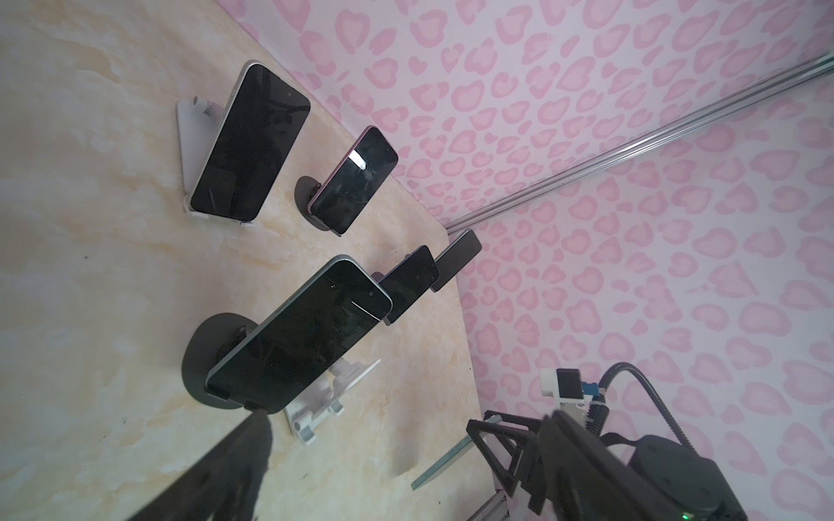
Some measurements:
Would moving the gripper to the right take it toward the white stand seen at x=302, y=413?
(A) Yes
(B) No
B
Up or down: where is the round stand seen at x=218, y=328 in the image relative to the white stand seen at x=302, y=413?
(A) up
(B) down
A
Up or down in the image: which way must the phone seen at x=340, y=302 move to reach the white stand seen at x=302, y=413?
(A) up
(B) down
B
